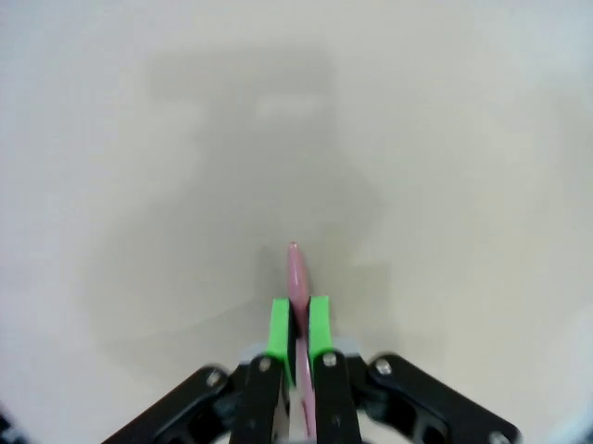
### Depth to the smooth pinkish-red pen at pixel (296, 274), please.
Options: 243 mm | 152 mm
152 mm

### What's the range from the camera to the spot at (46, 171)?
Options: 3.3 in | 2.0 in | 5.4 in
5.4 in

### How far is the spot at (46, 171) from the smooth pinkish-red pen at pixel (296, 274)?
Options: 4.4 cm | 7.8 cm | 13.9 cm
13.9 cm

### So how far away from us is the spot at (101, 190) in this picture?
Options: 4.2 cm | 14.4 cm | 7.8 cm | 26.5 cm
14.4 cm

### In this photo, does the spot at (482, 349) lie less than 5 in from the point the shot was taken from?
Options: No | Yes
No

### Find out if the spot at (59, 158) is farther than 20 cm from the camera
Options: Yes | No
No

